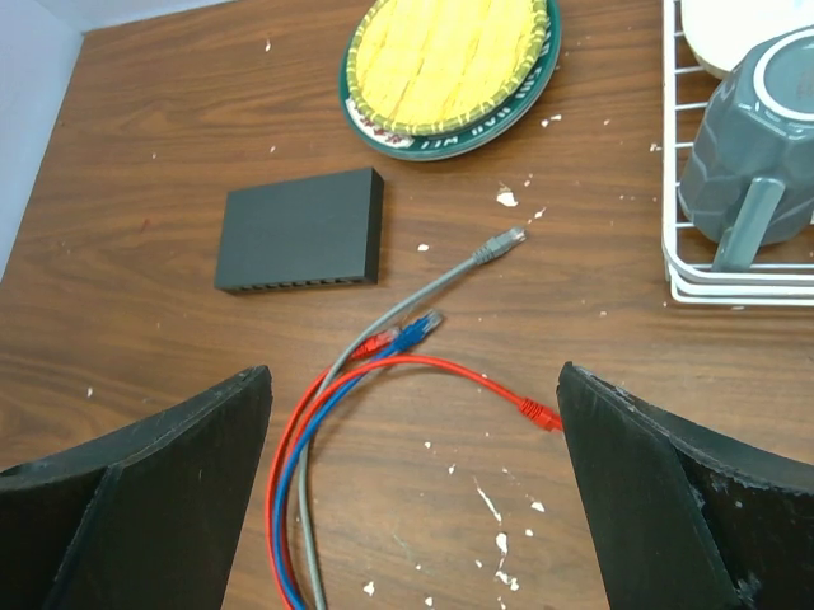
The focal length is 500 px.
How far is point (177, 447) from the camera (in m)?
0.092
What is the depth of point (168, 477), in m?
0.089
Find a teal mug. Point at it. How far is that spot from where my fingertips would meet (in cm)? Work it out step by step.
Where the fingertips would meet: pixel (412, 373), depth ≈ 14.9 cm
Teal mug: pixel (747, 178), depth ≈ 24.8 cm
Forward = object depth - fingertip depth = 24.8 - 14.9 = 9.9 cm
Right of the fingertips ≈ 16.7 cm
Down from the fingertips ≈ -8.5 cm
Total distance = sqrt(forward^2 + right^2 + down^2) = sqrt(9.9^2 + 16.7^2 + (-8.5)^2) = 21.2 cm
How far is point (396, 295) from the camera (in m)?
0.422
